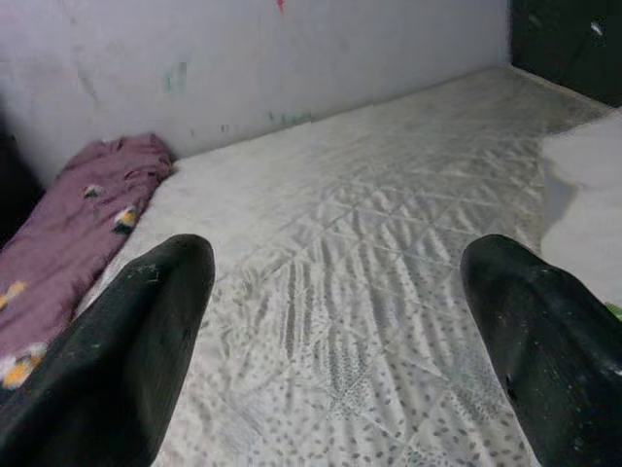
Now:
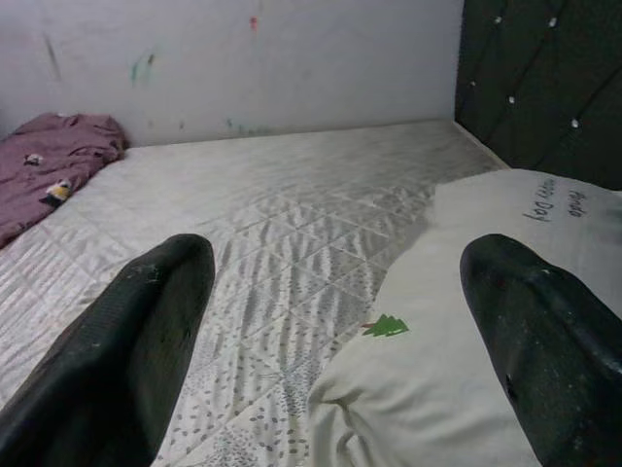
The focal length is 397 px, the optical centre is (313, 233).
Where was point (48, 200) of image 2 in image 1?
[120, 229]
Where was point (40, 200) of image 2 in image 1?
[113, 230]
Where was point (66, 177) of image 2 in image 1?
[130, 202]
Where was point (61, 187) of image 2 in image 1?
[128, 213]
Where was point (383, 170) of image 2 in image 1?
[455, 134]
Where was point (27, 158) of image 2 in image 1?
[86, 190]
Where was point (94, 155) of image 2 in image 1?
[148, 174]
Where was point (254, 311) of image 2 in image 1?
[383, 312]
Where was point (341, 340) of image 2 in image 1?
hidden
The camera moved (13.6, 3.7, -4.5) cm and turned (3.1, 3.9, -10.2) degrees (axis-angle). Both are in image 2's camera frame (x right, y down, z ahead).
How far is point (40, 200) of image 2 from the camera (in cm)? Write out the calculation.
In image 1: (113, 230)
Lens distortion: small
Corrected for the turn = (113, 230) rotated by (-3.1, -3.9, 10.2) degrees = (80, 213)
Parallax in x = 80 - 40 = 40 px
Pixels from centre = 80 - 313 = -233 px
Depth = (focal length · move right - pixels from centre · move ahead) / parallax = (397 · 13.6 - (-233) · (-4.5)) / 40 = (5399.2 - 1048.5) / 40 = 4350.7 / 40 = 108.8 cm
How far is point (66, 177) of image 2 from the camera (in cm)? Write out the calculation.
In image 1: (130, 202)
Lens distortion: small
Corrected for the turn = (130, 202) rotated by (-3.1, -3.9, 10.2) degrees = (104, 187)
Parallax in x = 104 - 66 = 38 px
Pixels from centre = 104 - 313 = -209 px
Depth = (focal length · move right - pixels from centre · move ahead) / parallax = (397 · 13.6 - (-209) · (-4.5)) / 38 = (5399.2 - 940.5) / 38 = 4458.7 / 38 = 117.3 cm
